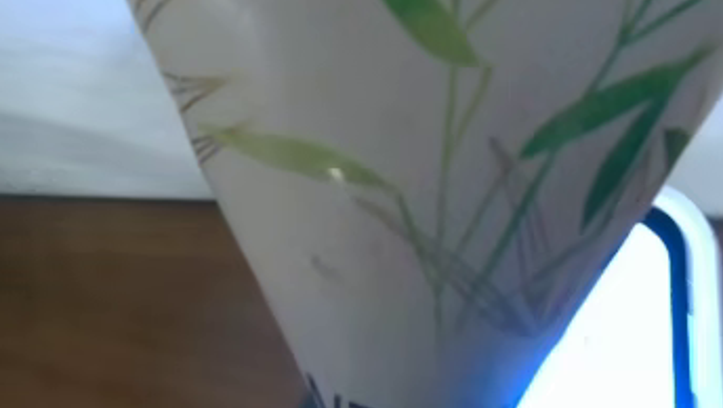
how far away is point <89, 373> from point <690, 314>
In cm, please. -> 31.3 cm
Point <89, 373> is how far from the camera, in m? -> 0.383 m
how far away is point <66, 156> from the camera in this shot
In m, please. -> 0.403 m
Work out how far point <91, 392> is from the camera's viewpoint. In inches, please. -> 14.8 in
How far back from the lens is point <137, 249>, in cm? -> 41.1 cm
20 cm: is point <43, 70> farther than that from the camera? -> yes
